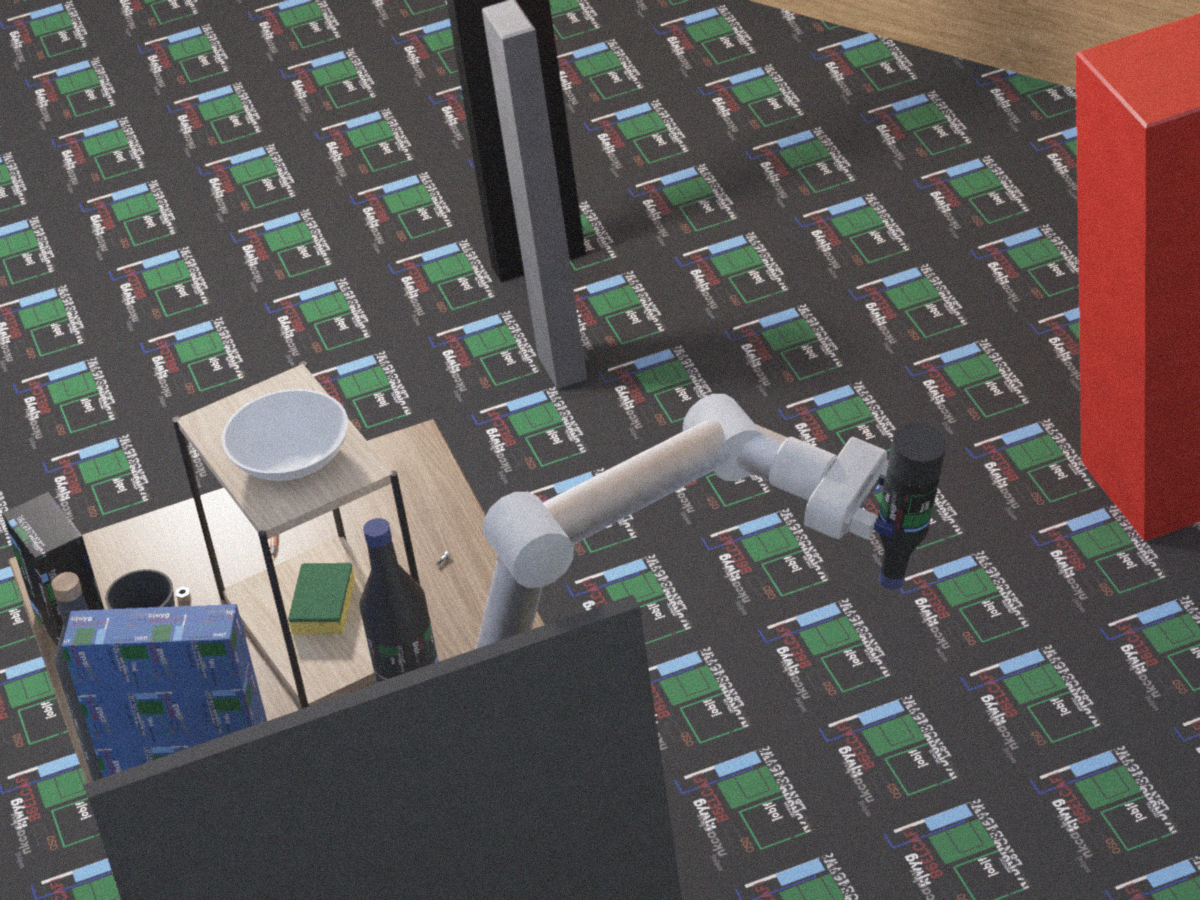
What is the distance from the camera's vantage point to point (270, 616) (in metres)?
3.831

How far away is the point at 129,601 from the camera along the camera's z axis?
380.1 centimetres

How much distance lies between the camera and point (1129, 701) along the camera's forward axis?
4758mm

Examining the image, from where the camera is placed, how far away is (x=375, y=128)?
6108 mm

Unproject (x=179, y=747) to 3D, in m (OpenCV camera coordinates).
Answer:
(-0.471, 0.333, 3.525)

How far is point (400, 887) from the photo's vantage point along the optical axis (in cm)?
338.2

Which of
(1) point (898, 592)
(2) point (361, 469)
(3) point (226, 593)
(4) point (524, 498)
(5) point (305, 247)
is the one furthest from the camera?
(5) point (305, 247)

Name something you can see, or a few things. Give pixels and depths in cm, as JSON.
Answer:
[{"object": "bottle", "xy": [909, 496], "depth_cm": 353.3}]

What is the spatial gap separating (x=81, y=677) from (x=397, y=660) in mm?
362

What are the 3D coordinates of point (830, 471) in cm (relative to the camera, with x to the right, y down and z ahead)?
(26.4, 2.5, 360.0)

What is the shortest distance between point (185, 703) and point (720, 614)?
165.2 cm

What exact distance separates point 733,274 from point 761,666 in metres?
0.989

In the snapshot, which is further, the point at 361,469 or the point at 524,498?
the point at 361,469

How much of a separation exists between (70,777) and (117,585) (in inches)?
46.61

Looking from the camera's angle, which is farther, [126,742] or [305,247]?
[305,247]

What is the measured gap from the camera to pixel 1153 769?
15.257 feet

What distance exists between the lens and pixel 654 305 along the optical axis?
560.1 centimetres

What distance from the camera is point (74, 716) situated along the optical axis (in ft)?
11.794
